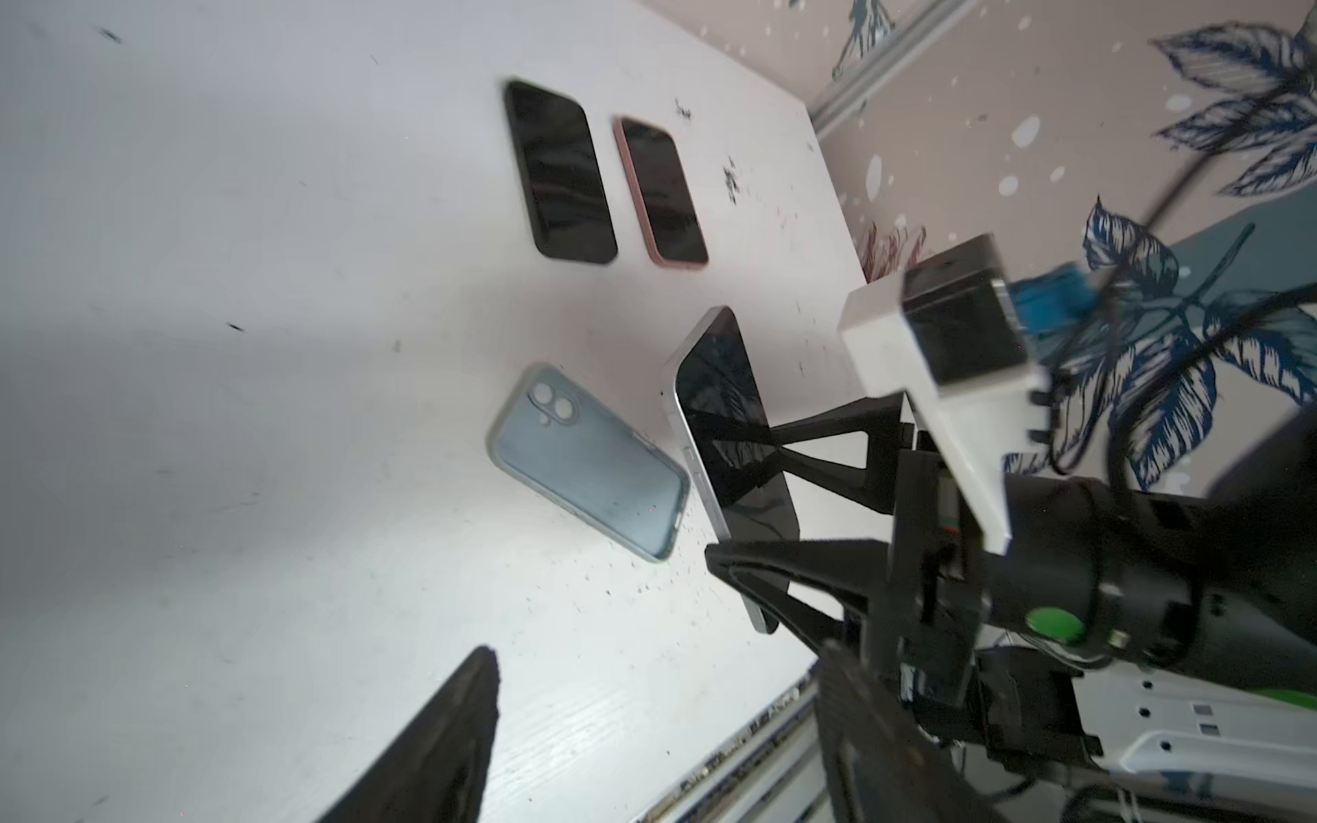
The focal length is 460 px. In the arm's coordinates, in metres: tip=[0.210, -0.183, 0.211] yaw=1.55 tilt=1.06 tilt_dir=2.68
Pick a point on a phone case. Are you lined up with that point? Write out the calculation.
Phone case: at (573, 452)
Going straight down, the gripper lands at: (417, 651)
Gap right in the picture ≈ 0.078 m
Gap up in the picture ≈ 0.116 m
Picture right, in the arm's axes = (cos(yaw), sin(yaw)) = (cos(1.55), sin(1.55)) = (0.021, 1.000)
Picture up, in the arm's axes = (-sin(yaw), cos(yaw)) = (-1.000, 0.021)
Move = gap right * picture right + gap up * picture up = 0.078 * (0.021, 1.000) + 0.116 * (-1.000, 0.021) = (-0.114, 0.080) m
Target = tip + move = (0.210, -0.183) + (-0.114, 0.080) = (0.096, -0.103) m
Distance to move = sqrt((-0.114)^2 + 0.080^2) = 0.139 m
Lined up (within 0.02 m)? 0.139 >= 0.02, so no
